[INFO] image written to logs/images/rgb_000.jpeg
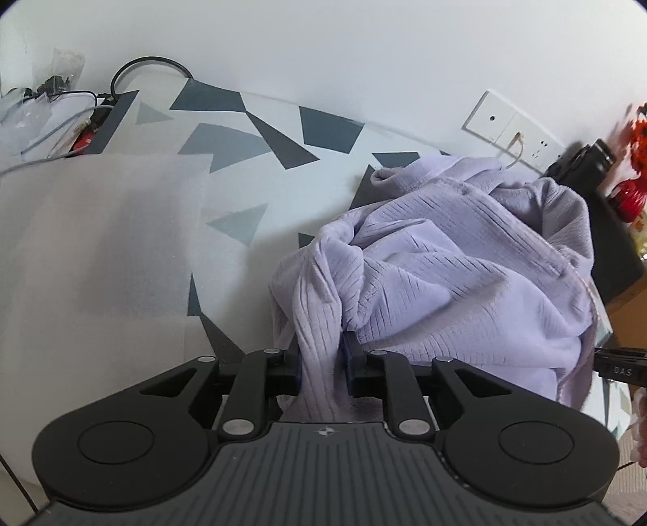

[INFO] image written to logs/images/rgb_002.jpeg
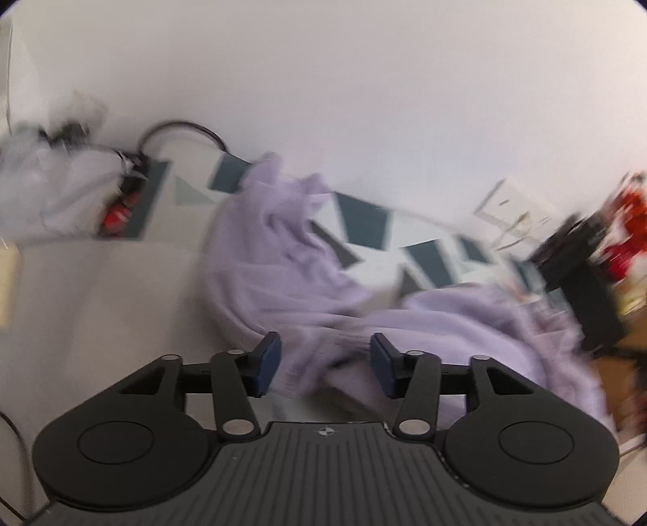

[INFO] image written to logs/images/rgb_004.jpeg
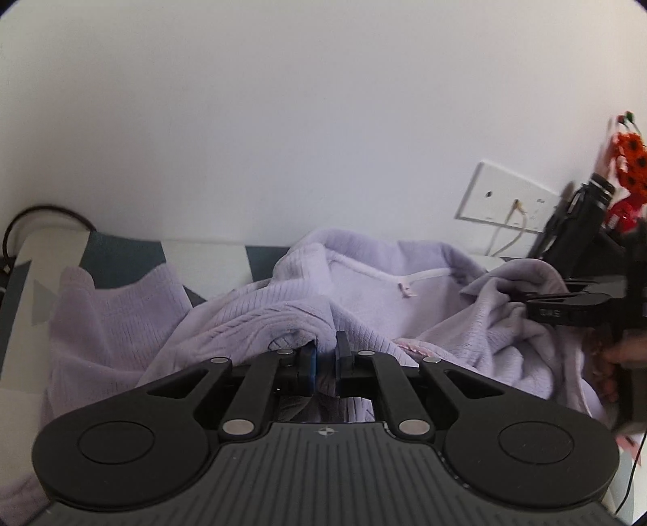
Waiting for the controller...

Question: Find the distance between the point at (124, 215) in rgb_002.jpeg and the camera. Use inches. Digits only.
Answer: 11.4

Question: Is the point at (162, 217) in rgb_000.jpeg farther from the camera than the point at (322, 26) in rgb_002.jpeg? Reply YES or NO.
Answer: NO

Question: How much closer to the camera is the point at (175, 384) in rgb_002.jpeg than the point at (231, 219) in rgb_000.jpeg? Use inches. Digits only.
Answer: 7.3

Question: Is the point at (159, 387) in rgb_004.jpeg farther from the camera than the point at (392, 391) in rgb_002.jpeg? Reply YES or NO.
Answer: NO

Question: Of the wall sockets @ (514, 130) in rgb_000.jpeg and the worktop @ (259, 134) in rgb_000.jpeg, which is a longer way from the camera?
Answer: wall sockets

